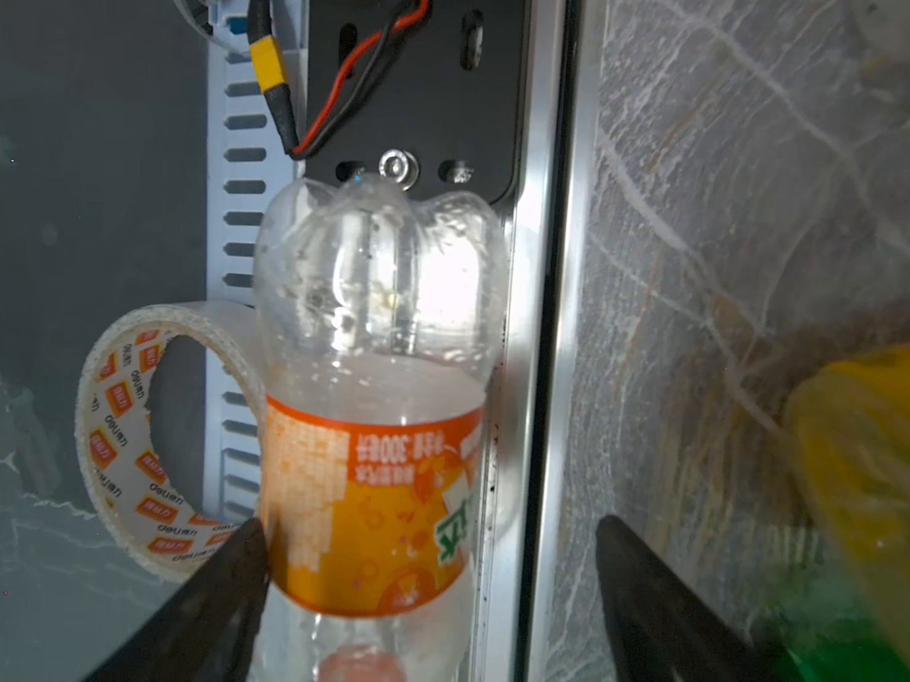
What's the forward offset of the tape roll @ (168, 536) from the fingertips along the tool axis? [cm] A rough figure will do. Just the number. 4
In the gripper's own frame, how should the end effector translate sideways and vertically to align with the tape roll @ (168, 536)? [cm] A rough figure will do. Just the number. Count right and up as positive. (-10, -6)
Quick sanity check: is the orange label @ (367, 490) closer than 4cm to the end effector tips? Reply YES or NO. YES.
